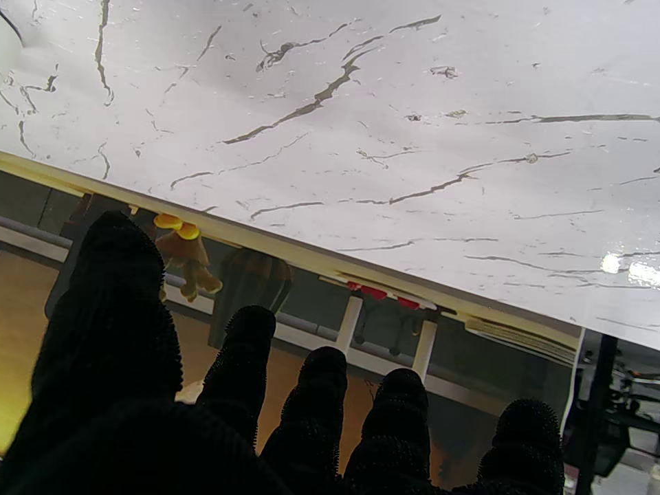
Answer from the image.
**Question:** distance from camera to pixel (73, 179)? Tell me briefly.
**Answer:** The range from the camera to pixel (73, 179) is 68.7 centimetres.

**Question:** Compute the norm of the vector from pixel (179, 278) to pixel (292, 155). Tell me briefly.
**Answer:** distance from pixel (179, 278) to pixel (292, 155) is roughly 50.9 centimetres

**Question:** Pixel (493, 281) is how far from the camera? Tell me briefly.
**Answer:** The depth of pixel (493, 281) is 32.2 centimetres.

